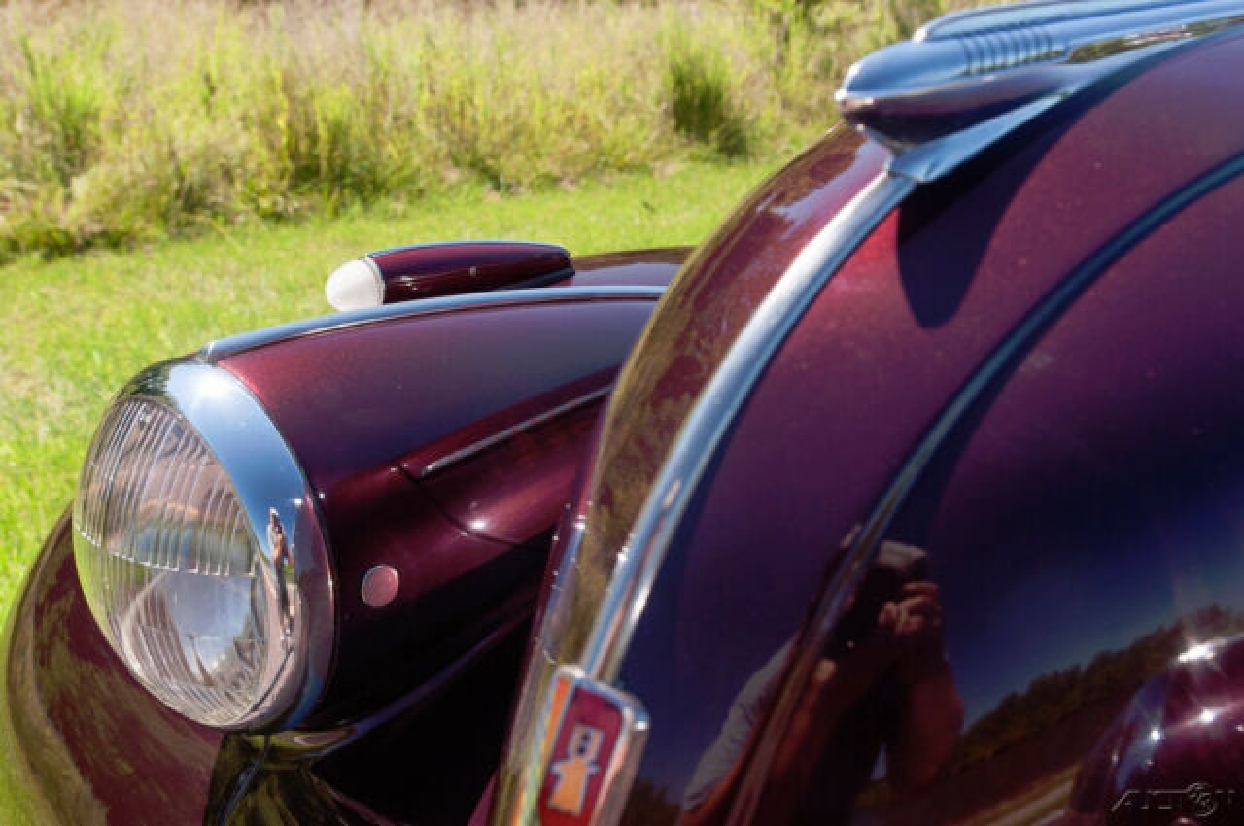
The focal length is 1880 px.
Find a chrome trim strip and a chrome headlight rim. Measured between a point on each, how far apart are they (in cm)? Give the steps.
Chrome trim strip: pixel (416, 309), depth ~ 126.1 cm
Chrome headlight rim: pixel (259, 502), depth ~ 105.1 cm
Difference in the image plane ~ 13.6 cm
Depth difference = 126.1 - 105.1 = 21.0 cm
Straight-line distance = sqrt(difference in the image plane**2 + depth difference**2) = sqrt(13.6**2 + 21.0**2) = 25.0 cm
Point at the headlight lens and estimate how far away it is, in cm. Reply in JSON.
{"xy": [203, 550], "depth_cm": 107.0}
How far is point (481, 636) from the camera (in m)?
1.185
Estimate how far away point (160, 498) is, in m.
1.083
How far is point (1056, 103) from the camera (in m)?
0.928
